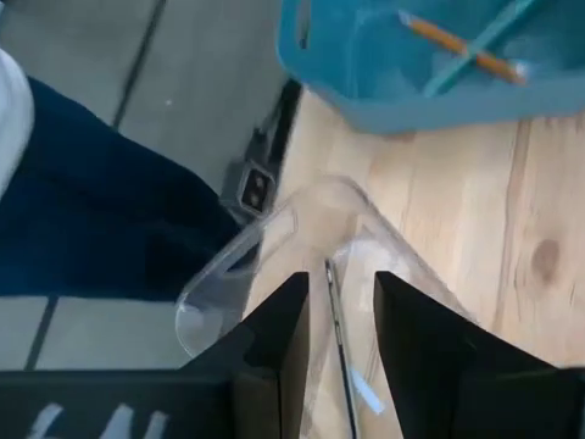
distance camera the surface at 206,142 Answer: 169.8 centimetres.
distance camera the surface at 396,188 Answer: 36.2 centimetres.
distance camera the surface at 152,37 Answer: 208.4 centimetres.
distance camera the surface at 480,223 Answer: 32.2 centimetres.
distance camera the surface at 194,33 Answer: 193.4 centimetres.
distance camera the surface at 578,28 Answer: 32.4 centimetres.
